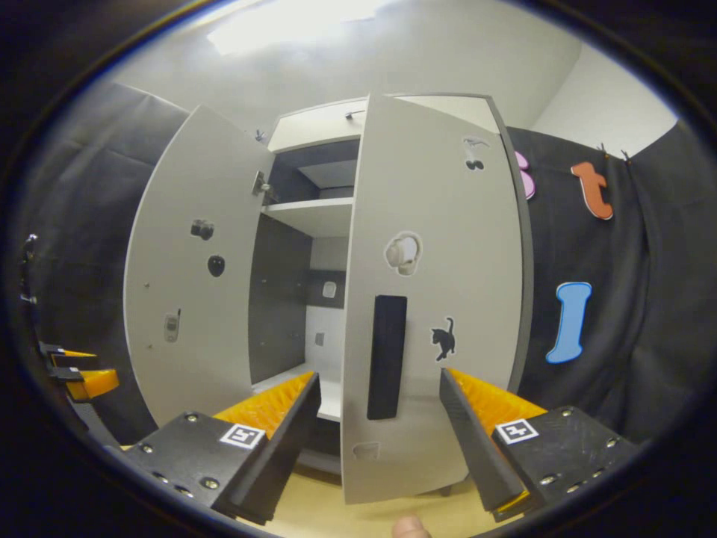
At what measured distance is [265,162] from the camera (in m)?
0.422

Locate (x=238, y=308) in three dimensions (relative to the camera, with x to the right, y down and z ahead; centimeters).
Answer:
(-22.1, 8.0, 39.4)

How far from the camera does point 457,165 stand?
0.261 metres

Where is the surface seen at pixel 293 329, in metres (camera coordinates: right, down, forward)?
(-0.180, 0.189, 0.622)

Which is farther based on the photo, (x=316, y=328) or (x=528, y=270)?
(x=316, y=328)

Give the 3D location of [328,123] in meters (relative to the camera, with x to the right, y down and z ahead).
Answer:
(-0.071, -0.354, 0.422)

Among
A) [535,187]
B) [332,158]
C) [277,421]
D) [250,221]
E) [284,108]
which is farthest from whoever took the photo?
[284,108]

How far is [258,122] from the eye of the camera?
1.095 metres

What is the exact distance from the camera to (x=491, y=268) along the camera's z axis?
0.258 m

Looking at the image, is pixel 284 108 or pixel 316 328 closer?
pixel 316 328

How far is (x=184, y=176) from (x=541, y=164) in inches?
37.85

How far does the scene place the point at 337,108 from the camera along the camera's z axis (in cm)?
42.8

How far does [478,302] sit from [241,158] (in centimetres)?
45.6

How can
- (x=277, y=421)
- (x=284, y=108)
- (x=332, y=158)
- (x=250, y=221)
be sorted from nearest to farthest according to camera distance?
(x=277, y=421)
(x=250, y=221)
(x=332, y=158)
(x=284, y=108)

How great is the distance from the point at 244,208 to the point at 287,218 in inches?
4.94

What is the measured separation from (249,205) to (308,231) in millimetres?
234

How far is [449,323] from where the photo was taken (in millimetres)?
237

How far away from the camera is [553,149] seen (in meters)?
0.547

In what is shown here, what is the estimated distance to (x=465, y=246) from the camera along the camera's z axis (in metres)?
0.251

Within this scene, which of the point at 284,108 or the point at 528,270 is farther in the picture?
the point at 284,108

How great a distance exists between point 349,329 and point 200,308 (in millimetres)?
253

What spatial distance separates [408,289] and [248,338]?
0.366 meters

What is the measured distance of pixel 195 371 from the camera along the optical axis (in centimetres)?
27.4
